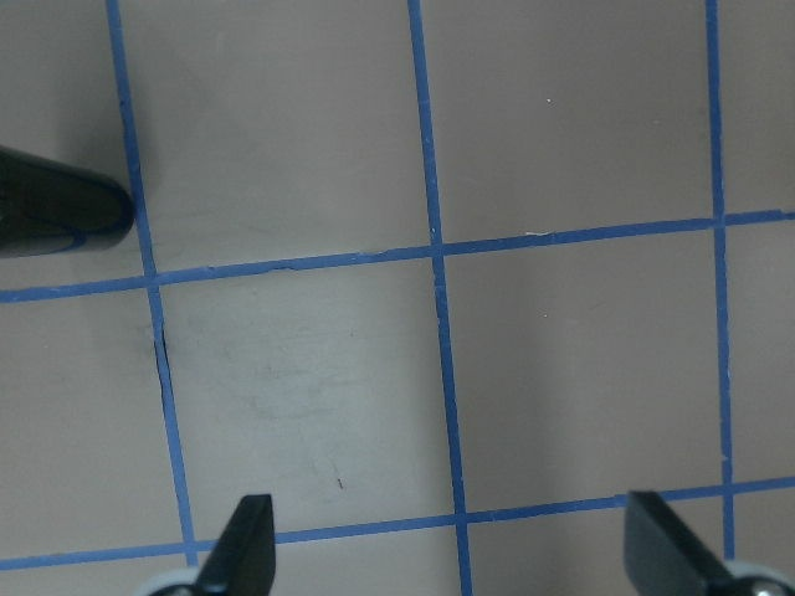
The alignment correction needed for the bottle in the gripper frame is 0.237 m left and 0.095 m up.
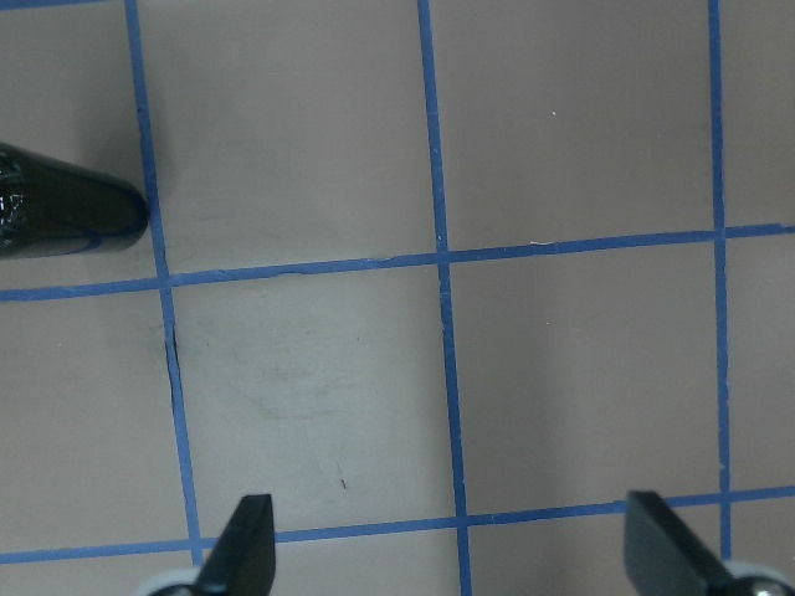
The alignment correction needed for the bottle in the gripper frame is 0.231 m left and 0.094 m up.
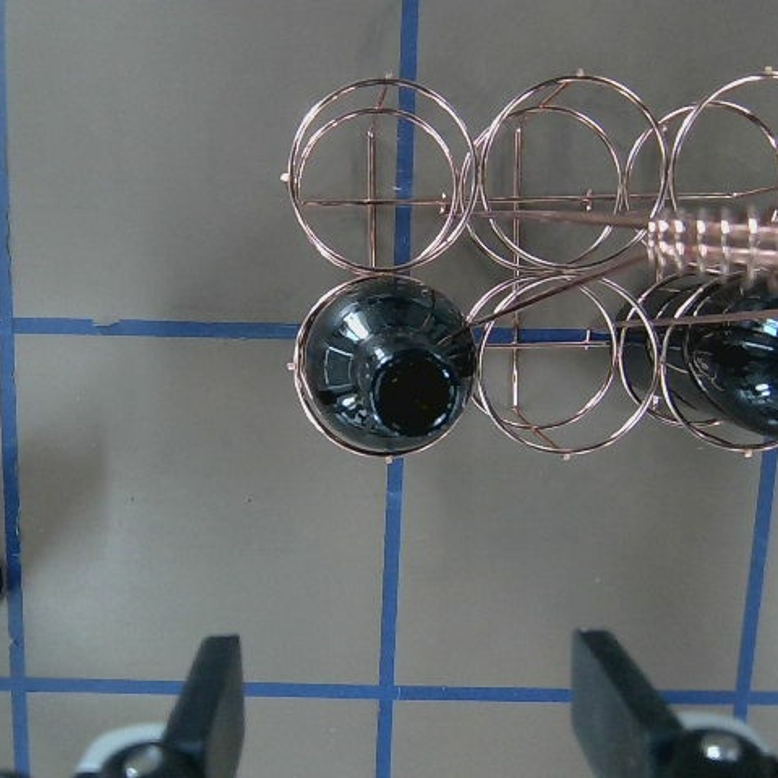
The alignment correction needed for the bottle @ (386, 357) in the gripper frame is 0.001 m left and 0.063 m up.
